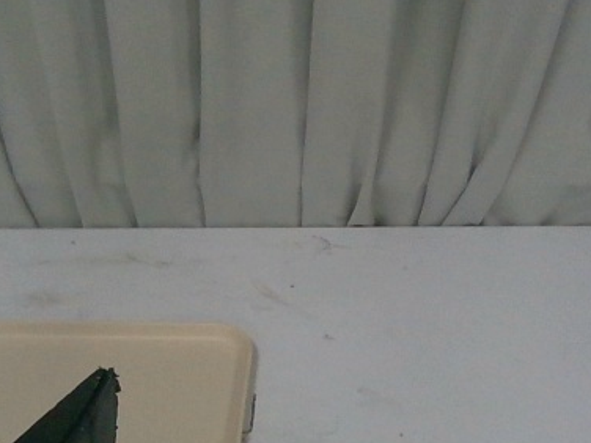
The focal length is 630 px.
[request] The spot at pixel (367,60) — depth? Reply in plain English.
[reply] The spot at pixel (367,60) lies at roughly 51.7 cm from the camera.
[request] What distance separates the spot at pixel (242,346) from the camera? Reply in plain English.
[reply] In camera coordinates, the spot at pixel (242,346) has a depth of 48.7 cm.
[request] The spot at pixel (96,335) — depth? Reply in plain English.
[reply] From the lens, the spot at pixel (96,335) is about 50.1 cm away.
